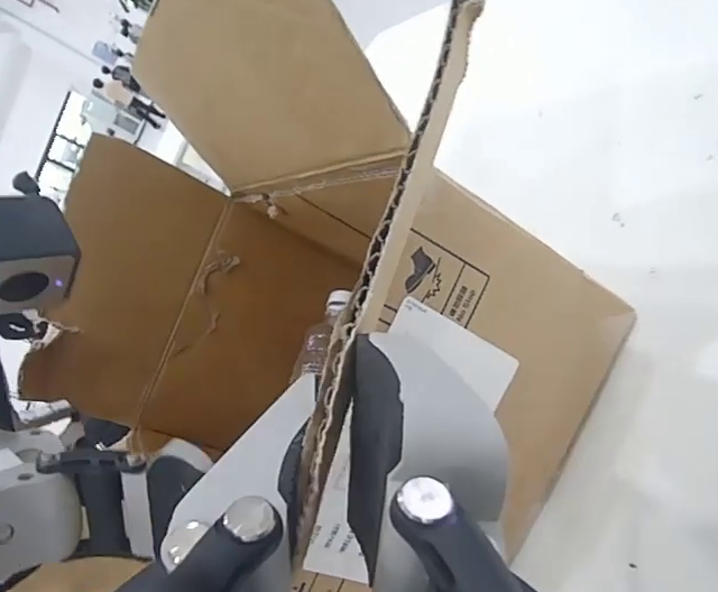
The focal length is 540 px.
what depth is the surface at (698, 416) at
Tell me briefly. I'd say 24.2 cm.
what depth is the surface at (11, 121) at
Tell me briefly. I'd say 667.3 cm.
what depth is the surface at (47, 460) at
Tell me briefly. I'd say 19.9 cm.
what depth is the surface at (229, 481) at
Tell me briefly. I'd say 9.2 cm.
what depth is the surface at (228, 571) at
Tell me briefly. I'd say 7.1 cm.
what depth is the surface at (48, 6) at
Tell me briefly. I'd say 641.7 cm.
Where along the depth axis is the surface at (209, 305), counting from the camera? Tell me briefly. Close to 42.4 cm.
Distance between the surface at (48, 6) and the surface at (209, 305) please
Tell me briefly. It comes to 767.0 cm.
